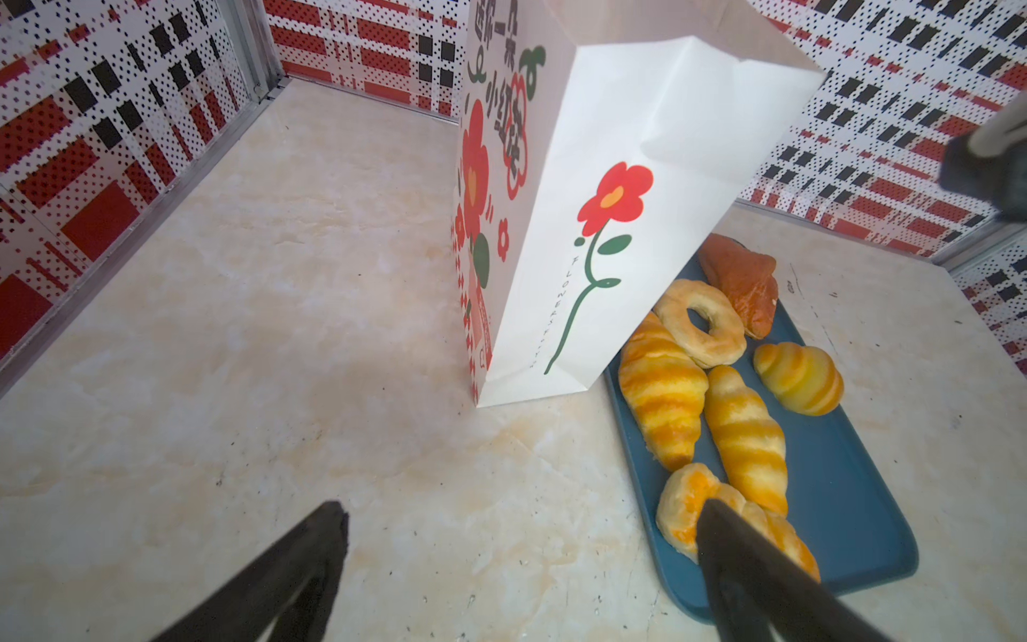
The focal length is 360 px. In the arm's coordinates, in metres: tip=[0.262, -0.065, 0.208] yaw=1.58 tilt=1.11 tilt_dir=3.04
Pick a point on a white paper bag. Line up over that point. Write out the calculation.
White paper bag: pixel (629, 105)
Going straight down, the gripper lands at: (453, 572)
Offset right in the image ≈ 0.031 m
Offset up in the image ≈ 0.123 m
Image right, in the arm's axes = (cos(yaw), sin(yaw)) = (cos(1.58), sin(1.58)) = (-0.009, 1.000)
Image up, in the arm's axes = (-sin(yaw), cos(yaw)) = (-1.000, -0.009)
Move = offset right × image right + offset up × image up = 0.031 × (-0.009, 1.000) + 0.123 × (-1.000, -0.009) = (-0.123, 0.030) m
Goal = tip + move = (0.262, -0.065) + (-0.123, 0.030) = (0.139, -0.035) m
Distance to move = √((-0.123)² + 0.030²) = 0.127 m
Lined up before the move (within 0.02 m)? 0.127 ≥ 0.02, so no
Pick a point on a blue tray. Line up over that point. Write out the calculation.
Blue tray: pixel (847, 518)
Going straight down, the gripper lands at: (453, 572)
Offset right in the image ≈ 0.362 m
Offset up in the image ≈ 0.041 m
Image right, in the arm's axes = (cos(yaw), sin(yaw)) = (cos(1.58), sin(1.58)) = (-0.009, 1.000)
Image up, in the arm's axes = (-sin(yaw), cos(yaw)) = (-1.000, -0.009)
Move = offset right × image right + offset up × image up = 0.362 × (-0.009, 1.000) + 0.041 × (-1.000, -0.009) = (-0.044, 0.362) m
Goal = tip + move = (0.262, -0.065) + (-0.044, 0.362) = (0.218, 0.297) m
Distance to move = √((-0.044)² + 0.362²) = 0.365 m
Lined up before the move (within 0.02 m)? 0.365 ≥ 0.02, so no
